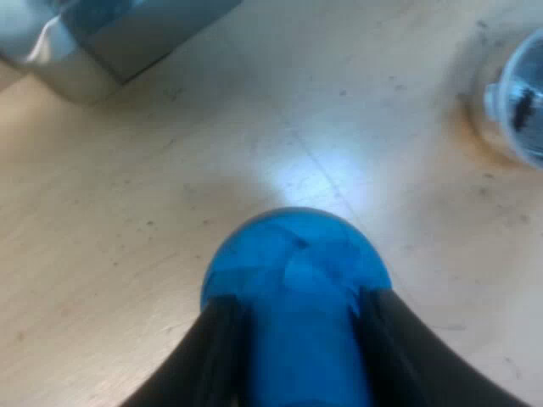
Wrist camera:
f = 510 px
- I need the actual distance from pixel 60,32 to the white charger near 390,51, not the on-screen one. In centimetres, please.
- Can't see any white charger
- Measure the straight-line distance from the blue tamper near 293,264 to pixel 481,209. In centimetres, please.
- 15.4 centimetres
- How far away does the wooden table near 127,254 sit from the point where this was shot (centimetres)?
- 21.7 centimetres
